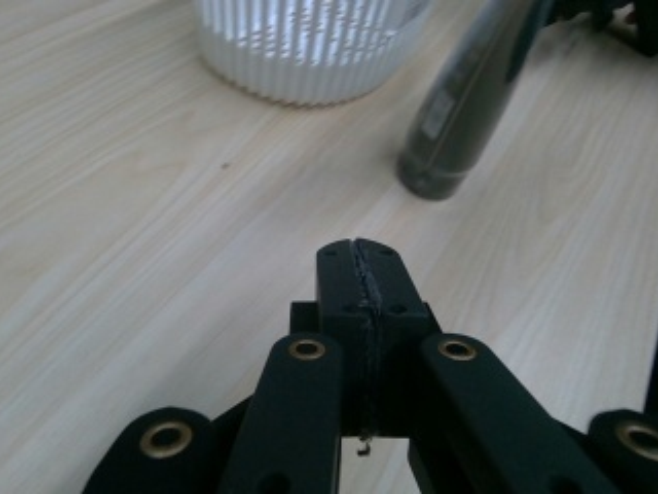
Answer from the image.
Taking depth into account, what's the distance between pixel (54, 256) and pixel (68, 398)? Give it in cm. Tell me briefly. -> Close to 6.1 cm.
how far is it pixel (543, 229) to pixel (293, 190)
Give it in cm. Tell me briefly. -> 13.6 cm or so.
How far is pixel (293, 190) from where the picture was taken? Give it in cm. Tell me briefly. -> Roughly 22.6 cm.
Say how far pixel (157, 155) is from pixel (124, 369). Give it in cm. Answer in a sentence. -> They're about 10.8 cm apart.
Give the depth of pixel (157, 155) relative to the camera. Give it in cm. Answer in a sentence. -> Pixel (157, 155) sits about 22.1 cm away.
